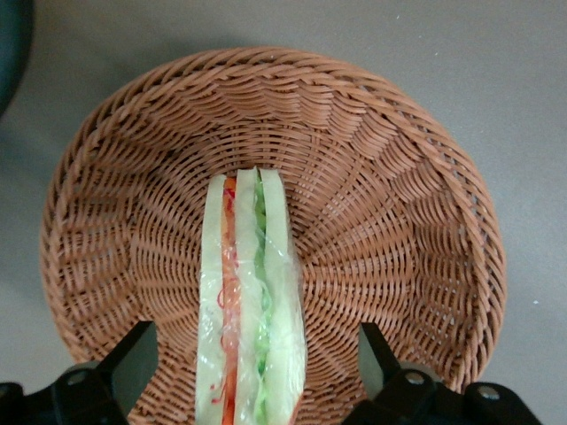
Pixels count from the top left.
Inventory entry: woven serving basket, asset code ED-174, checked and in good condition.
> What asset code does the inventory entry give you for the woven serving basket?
The asset code is ED-174.
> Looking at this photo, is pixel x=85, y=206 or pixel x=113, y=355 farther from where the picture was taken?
pixel x=85, y=206
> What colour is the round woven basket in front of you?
The basket is reddish-brown.
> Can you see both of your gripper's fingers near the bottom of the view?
Yes, both fingers are visible near the bottom.
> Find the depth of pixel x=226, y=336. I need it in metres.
0.170
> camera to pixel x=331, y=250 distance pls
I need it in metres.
0.241
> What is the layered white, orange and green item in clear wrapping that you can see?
It is a sandwich.
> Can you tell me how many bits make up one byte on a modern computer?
One byte is made up of eight bits.
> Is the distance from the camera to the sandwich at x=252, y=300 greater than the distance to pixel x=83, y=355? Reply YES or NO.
NO
